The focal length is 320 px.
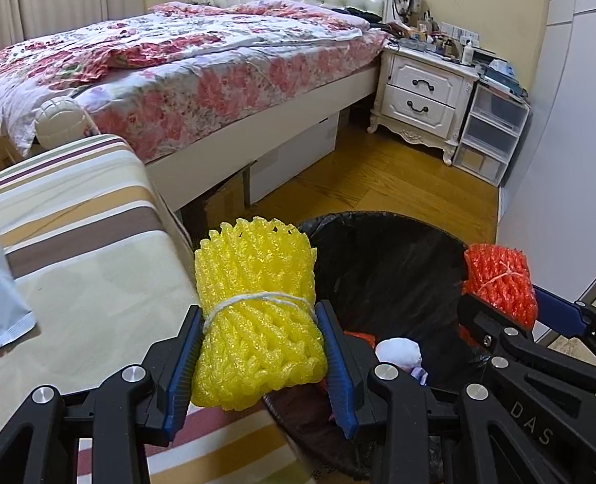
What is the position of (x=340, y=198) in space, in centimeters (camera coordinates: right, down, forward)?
(17.8, -17.8, 129.2)

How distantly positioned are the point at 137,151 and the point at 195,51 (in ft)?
0.98

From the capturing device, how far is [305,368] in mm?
87

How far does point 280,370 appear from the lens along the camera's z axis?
8.4 centimetres

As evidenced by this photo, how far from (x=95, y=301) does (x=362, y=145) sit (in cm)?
168.0

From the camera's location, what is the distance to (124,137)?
1.769 ft

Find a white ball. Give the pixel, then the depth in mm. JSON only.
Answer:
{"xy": [399, 350], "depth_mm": 318}

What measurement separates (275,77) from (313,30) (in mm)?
413

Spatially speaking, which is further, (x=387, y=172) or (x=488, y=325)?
(x=387, y=172)

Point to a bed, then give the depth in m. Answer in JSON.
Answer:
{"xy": [203, 65], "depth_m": 0.626}

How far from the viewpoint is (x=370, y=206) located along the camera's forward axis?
127.2 cm

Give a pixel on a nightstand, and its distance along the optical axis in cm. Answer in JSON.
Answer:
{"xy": [425, 96], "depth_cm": 145.5}

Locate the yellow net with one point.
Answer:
(255, 317)

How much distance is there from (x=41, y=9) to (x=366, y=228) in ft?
9.71

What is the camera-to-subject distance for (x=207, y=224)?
979 millimetres

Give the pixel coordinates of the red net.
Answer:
(499, 283)

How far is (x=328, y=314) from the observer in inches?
4.20

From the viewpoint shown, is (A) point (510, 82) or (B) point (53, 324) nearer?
(B) point (53, 324)

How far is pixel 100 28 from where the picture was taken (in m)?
1.35

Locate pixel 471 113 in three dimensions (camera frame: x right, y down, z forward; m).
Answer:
(0.950, -0.666, 1.402)

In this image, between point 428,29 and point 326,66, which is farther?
point 428,29

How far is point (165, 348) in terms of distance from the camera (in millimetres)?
86
